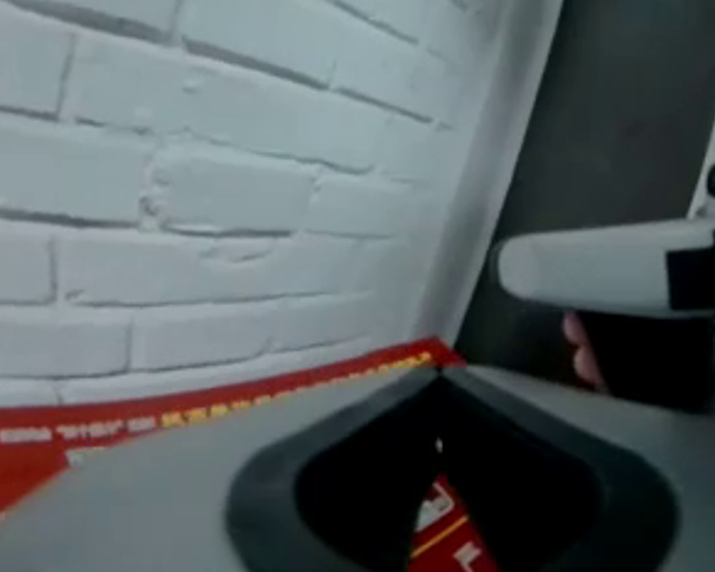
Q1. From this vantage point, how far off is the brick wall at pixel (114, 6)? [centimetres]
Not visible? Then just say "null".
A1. 15.5

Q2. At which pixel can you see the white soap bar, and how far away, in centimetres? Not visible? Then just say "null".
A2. null

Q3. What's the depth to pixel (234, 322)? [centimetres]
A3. 30.5

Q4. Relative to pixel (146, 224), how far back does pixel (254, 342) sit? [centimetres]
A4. 9.4

